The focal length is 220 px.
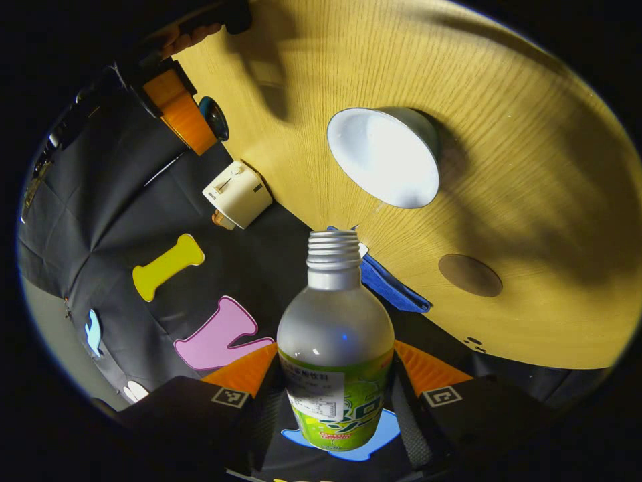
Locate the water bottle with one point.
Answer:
(336,348)

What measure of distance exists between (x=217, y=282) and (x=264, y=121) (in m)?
0.518

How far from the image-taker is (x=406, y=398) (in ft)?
0.220

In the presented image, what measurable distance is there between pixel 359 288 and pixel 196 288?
64.0 cm

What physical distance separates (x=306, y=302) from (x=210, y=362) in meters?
0.596

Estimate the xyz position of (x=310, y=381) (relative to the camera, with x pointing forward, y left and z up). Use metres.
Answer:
(0.089, 0.007, -0.082)

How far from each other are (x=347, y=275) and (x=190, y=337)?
2.127ft

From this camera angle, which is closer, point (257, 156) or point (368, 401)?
point (368, 401)

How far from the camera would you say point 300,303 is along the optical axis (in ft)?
0.349

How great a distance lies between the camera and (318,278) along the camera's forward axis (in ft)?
0.347

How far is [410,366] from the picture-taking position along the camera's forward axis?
93 mm

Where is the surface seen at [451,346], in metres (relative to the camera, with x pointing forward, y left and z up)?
(0.498, -0.399, -0.372)

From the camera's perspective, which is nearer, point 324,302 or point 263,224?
point 324,302

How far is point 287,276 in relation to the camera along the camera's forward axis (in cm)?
60.1

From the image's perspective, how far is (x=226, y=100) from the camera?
0.995 feet

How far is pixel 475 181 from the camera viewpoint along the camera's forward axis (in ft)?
0.443

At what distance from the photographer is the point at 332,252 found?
10.4 cm

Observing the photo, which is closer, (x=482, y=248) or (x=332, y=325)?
(x=332, y=325)
